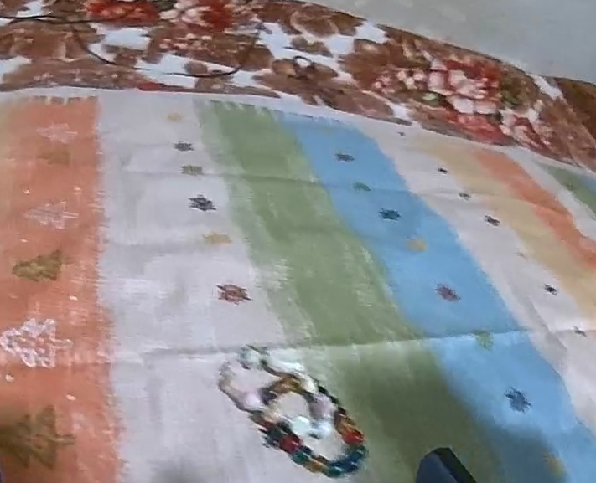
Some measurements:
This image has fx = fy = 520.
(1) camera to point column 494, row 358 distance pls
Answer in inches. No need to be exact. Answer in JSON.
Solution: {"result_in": 15}
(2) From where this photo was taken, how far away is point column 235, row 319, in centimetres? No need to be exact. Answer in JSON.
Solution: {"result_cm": 33}
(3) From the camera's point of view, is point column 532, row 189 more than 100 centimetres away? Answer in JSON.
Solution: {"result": false}
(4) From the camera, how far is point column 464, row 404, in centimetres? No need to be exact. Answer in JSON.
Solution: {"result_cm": 33}
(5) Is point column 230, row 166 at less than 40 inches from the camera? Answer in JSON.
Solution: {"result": true}
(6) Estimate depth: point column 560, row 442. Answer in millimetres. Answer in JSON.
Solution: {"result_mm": 321}
